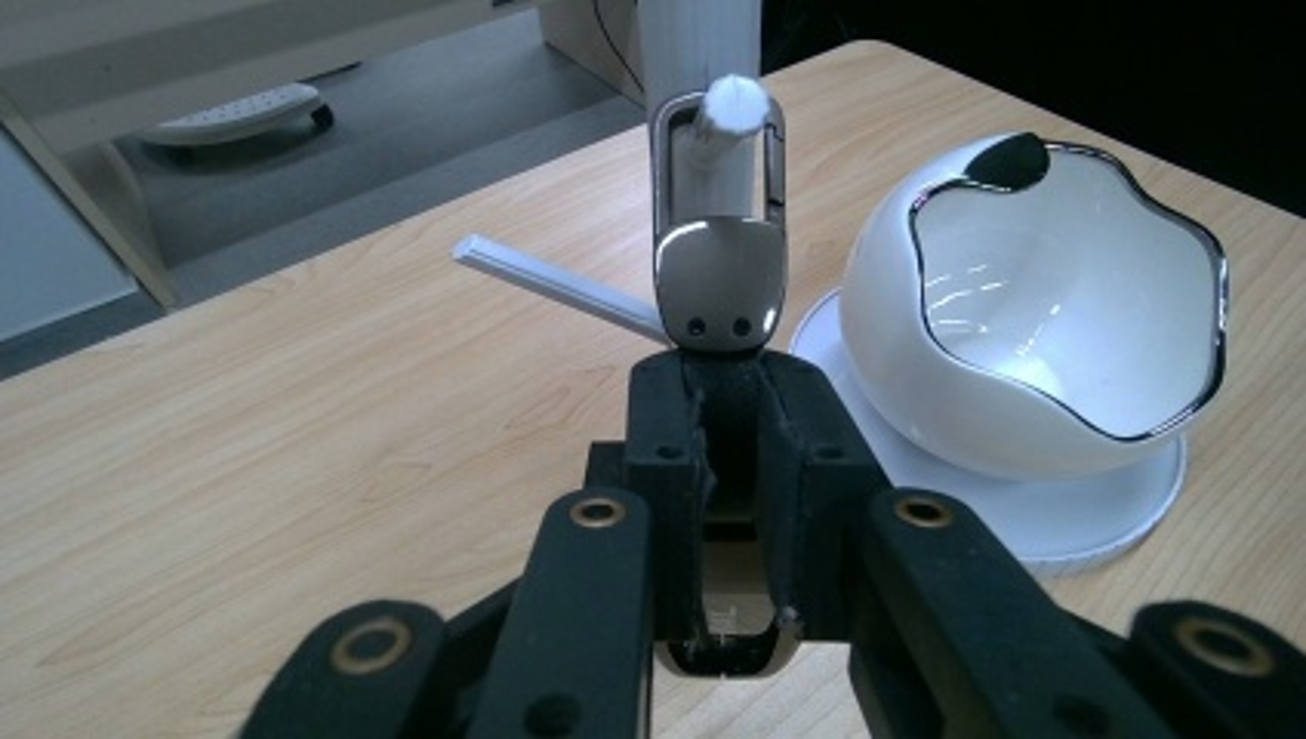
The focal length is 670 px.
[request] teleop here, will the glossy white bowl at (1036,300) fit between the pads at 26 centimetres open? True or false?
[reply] True
